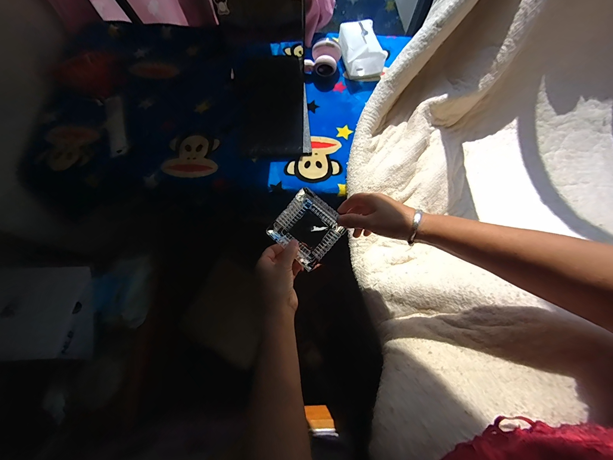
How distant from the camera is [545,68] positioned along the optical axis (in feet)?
2.437

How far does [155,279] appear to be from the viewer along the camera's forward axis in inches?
33.31

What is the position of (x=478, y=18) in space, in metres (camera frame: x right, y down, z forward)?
(0.401, -0.494, 0.613)

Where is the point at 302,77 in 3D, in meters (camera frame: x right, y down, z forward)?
(-0.011, -0.428, 0.736)

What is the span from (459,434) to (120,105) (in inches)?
37.02

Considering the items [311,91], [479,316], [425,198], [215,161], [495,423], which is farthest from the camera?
[311,91]

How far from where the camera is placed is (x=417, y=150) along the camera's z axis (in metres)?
0.605

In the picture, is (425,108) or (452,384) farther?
(425,108)

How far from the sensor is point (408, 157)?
0.599 meters

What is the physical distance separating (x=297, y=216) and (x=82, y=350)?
64.1 centimetres

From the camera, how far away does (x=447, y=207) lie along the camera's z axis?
0.607 m

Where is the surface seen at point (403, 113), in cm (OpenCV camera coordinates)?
(24.2, -28.9, 65.4)

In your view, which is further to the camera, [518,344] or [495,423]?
[518,344]

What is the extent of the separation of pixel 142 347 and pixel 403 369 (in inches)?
26.88

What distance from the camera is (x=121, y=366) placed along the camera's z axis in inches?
26.80

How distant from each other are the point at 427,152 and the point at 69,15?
1021mm

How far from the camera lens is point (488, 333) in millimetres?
367

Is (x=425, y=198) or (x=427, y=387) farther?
(x=425, y=198)

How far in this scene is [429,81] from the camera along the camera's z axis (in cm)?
66.7

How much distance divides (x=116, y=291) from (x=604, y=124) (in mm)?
1413

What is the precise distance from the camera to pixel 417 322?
1.456 feet

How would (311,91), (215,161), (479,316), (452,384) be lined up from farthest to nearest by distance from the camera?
1. (311,91)
2. (215,161)
3. (479,316)
4. (452,384)

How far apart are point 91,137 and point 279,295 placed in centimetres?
64.1
